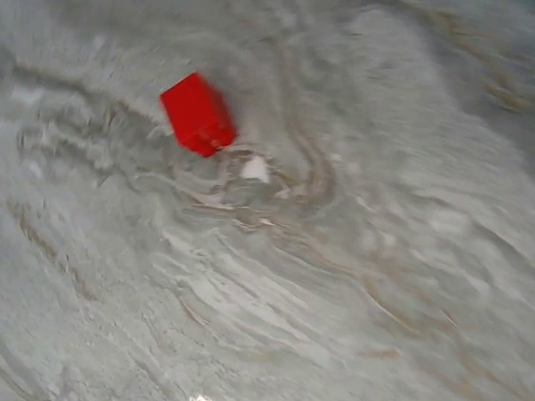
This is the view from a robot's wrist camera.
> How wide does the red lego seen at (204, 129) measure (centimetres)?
4.0 centimetres.
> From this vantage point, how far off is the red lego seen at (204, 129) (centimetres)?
28.0 centimetres.
